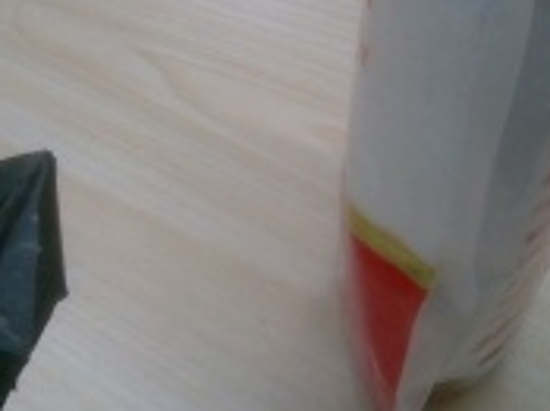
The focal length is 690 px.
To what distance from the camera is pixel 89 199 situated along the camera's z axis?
0.218 meters

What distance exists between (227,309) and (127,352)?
2.9 cm

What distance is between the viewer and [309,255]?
202mm

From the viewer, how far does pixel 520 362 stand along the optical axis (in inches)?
7.03

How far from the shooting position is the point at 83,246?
0.204 metres

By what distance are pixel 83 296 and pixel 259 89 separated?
0.109 m

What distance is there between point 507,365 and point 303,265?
0.196ft

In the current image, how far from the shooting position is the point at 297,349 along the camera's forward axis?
0.593ft

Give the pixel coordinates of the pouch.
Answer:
(485,48)

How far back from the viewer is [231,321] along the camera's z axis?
0.186 meters

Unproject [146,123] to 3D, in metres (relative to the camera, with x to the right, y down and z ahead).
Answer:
(-0.047, -0.030, 0.246)

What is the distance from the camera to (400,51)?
107 millimetres

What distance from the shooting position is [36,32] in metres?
0.291

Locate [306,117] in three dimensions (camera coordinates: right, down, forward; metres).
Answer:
(0.011, -0.032, 0.249)

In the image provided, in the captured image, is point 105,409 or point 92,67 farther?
point 92,67

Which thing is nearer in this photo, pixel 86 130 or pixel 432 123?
pixel 432 123

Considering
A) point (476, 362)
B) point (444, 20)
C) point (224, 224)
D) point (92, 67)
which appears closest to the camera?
point (444, 20)

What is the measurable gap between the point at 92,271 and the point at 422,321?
10.3 cm
